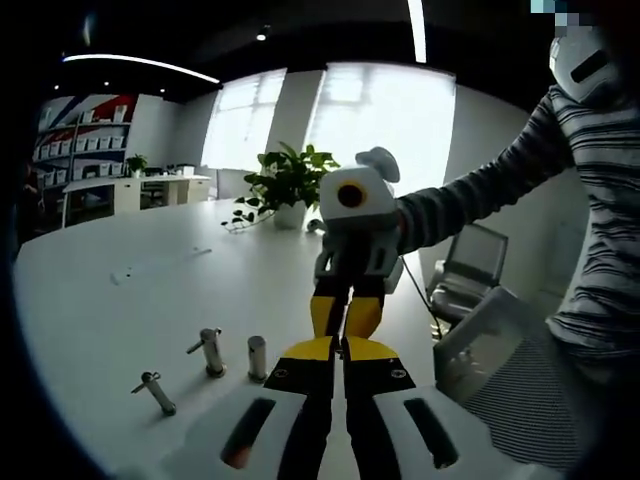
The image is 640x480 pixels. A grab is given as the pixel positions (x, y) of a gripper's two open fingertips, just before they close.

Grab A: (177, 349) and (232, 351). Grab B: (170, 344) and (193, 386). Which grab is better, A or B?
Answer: A

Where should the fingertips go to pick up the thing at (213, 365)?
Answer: [[192, 338], [233, 368]]

